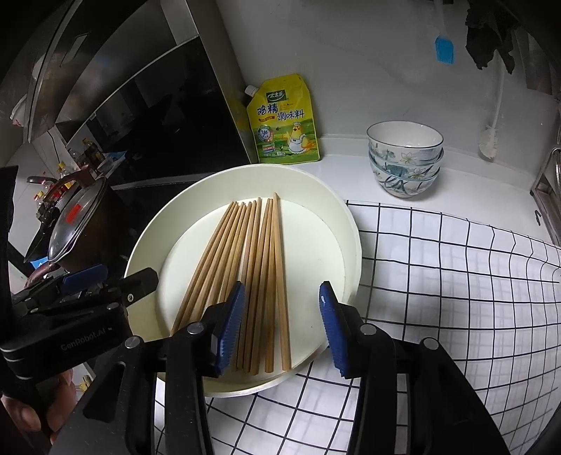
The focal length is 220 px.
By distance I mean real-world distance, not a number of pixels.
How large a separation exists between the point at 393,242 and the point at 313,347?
16.9 centimetres

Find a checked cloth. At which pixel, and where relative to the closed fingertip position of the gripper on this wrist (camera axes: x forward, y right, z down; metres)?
(455, 280), offset (0.079, 0.224, 0.017)

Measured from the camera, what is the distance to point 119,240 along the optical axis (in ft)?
0.956

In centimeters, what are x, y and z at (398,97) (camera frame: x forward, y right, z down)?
(27.0, 20.0, -24.3)

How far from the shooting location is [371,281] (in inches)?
9.48

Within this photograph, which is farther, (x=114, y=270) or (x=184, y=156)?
(x=184, y=156)

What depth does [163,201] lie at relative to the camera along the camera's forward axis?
0.459 meters

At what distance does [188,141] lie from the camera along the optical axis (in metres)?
0.387

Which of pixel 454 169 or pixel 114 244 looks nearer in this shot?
pixel 114 244

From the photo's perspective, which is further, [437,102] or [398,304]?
[437,102]

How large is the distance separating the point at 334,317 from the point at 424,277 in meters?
0.208

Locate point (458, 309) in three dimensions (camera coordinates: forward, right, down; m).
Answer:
(0.187, 0.215, 0.087)

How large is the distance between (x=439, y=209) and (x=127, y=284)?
0.397 metres

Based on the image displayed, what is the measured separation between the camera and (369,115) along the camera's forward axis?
32.0 centimetres

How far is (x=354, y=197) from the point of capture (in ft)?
1.074

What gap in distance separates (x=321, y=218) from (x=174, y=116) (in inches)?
13.64

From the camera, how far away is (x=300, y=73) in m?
0.294

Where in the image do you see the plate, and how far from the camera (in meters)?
(326, 210), 0.258 meters

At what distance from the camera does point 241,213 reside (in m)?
0.318
